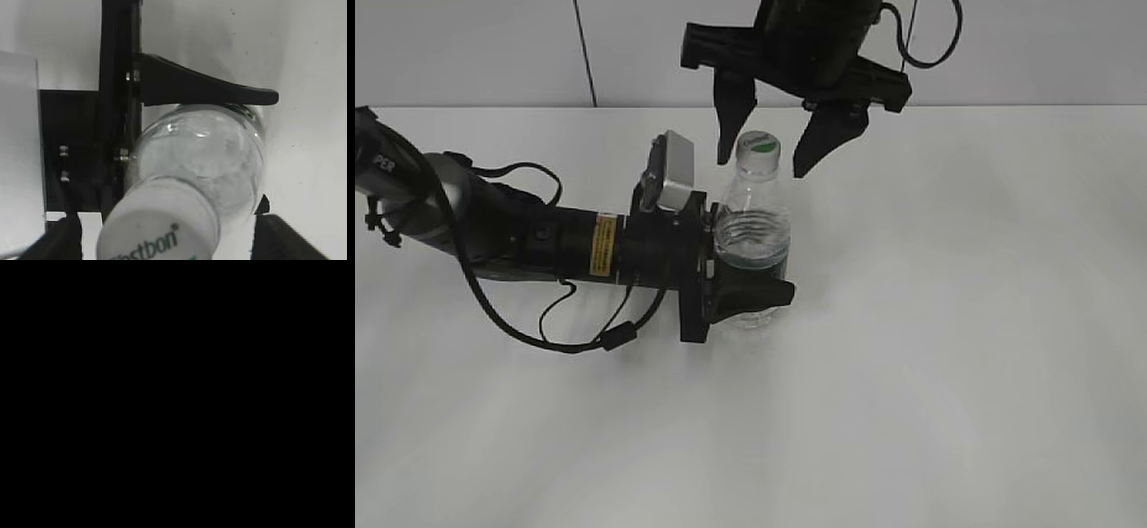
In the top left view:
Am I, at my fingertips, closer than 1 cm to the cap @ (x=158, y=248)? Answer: no
